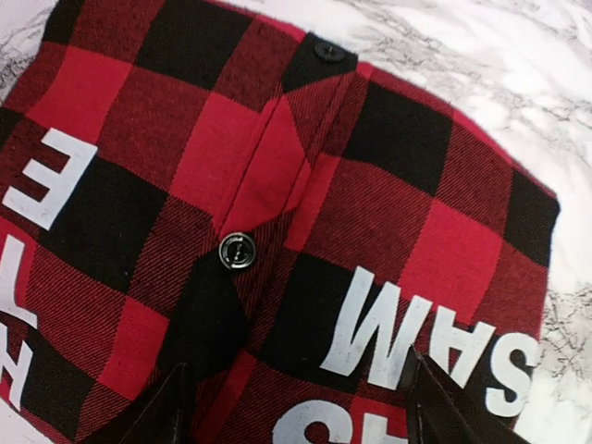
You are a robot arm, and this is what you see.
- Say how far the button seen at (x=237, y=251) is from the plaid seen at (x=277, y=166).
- 1.2 in
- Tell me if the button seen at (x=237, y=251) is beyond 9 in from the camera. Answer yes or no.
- No
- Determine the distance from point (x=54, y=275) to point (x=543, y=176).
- Roughly 9.6 in in a straight line.
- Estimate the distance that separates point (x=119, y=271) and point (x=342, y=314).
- I get 2.9 in.
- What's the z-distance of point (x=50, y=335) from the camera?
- I'd estimate 3.3 in.
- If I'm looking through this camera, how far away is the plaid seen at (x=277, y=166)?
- It's 4.2 in away.
